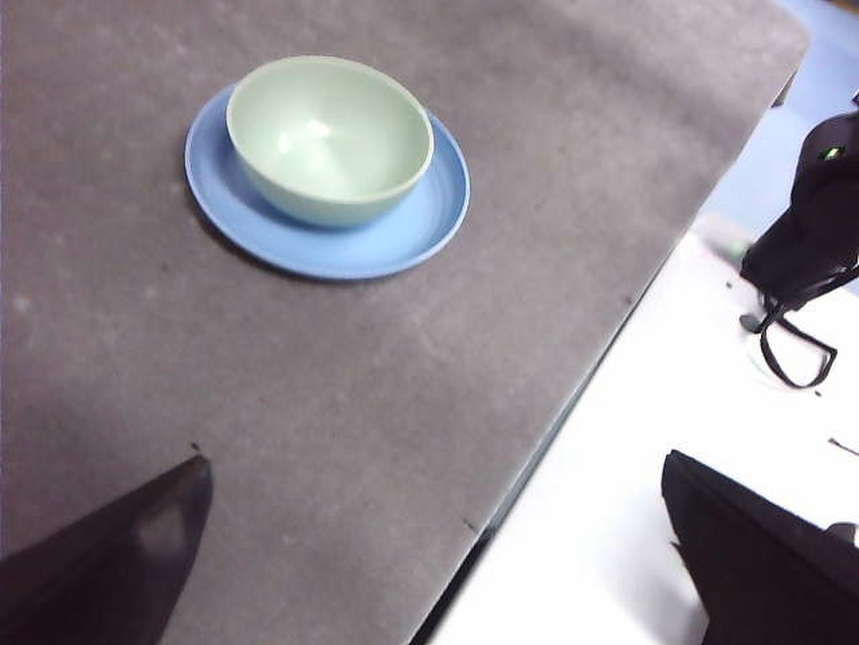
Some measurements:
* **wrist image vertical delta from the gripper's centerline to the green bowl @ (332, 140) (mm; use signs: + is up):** 38
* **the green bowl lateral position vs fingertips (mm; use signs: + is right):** -84
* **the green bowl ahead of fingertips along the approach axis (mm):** 383
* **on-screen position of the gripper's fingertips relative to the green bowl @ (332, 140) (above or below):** below
